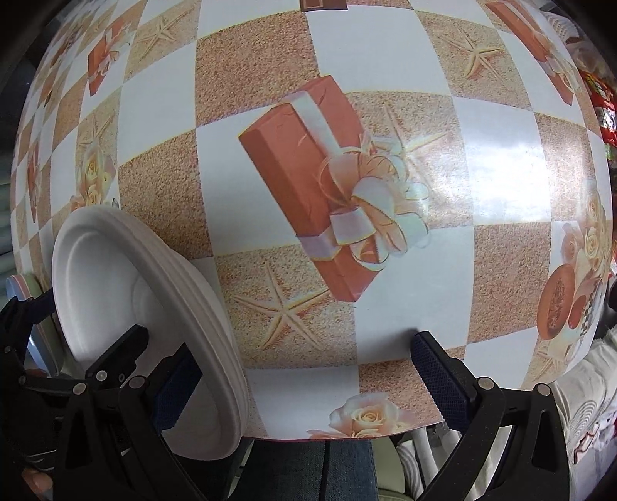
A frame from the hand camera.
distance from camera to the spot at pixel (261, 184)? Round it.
12 cm
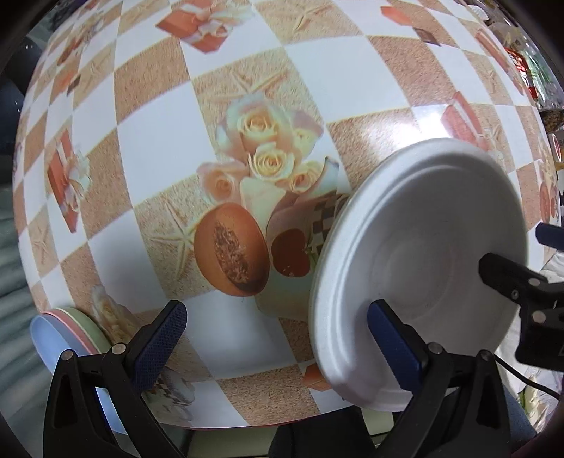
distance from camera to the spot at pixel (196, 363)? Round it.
13 cm
